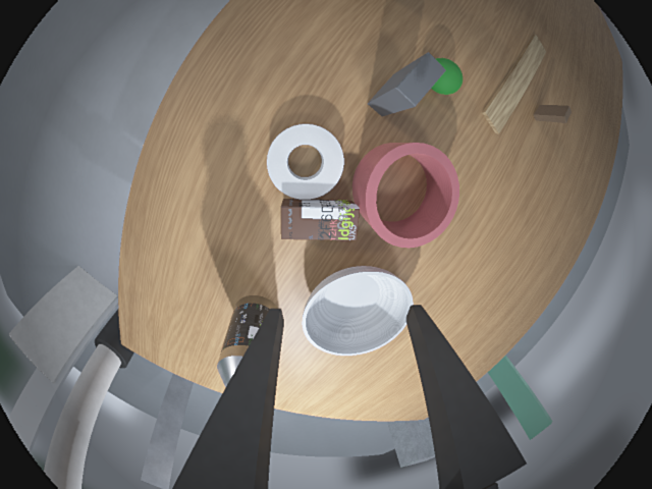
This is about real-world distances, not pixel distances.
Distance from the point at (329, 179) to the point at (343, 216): 3.5 centimetres
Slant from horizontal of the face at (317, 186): 0°
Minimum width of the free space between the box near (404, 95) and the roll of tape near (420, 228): 2.7 centimetres
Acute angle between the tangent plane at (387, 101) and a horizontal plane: 90°
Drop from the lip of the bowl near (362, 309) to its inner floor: 4.2 centimetres
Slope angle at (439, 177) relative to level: 90°
